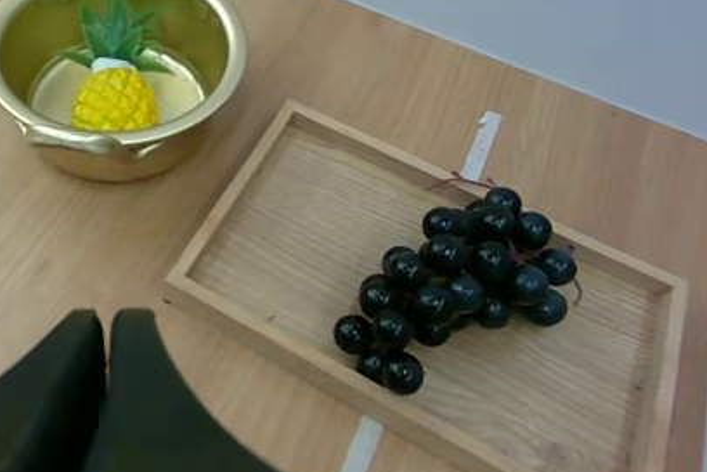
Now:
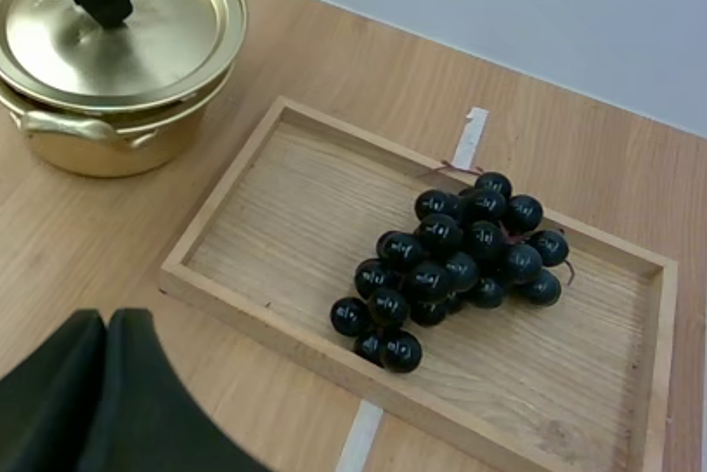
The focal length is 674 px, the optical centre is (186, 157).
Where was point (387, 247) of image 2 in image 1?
[392, 266]
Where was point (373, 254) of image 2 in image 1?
[379, 268]
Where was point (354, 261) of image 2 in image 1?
[359, 274]
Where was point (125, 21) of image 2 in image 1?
moved
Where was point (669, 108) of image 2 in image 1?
[688, 116]
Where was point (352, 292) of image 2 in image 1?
[356, 308]
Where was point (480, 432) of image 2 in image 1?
[480, 455]
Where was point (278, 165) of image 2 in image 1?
[285, 172]
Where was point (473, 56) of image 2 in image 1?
[489, 57]
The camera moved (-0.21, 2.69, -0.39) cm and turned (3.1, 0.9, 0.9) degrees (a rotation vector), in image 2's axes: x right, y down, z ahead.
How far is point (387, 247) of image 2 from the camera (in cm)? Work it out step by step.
Match in image 1: (392, 266)
Lens distortion: small
With the camera's turn undone = (392, 266) rotated by (-3.1, -0.9, -0.9) degrees = (384, 300)
Disparity in y = 300 - 247 = 53 px
Pixels from centre = 300 - 157 = 143 px
Depth = (focal length * move down - pixels from centre * move ahead) / disparity = (674 * 2.69 - 143 * (-0.39)) / 53 = (1813.06 - (-55.77)) / 53 = 1868.83 / 53 = 35.3 cm
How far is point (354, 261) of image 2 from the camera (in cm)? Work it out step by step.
Match in image 1: (359, 274)
Lens distortion: small
With the camera's turn undone = (359, 274) rotated by (-3.1, -0.9, -0.9) degrees = (352, 309)
Disparity in y = 309 - 261 = 48 px
Pixels from centre = 309 - 157 = 152 px
Depth = (focal length * move down - pixels from centre * move ahead) / disparity = (674 * 2.69 - 152 * (-0.39)) / 48 = (1813.06 - (-59.28)) / 48 = 1872.34 / 48 = 39.0 cm
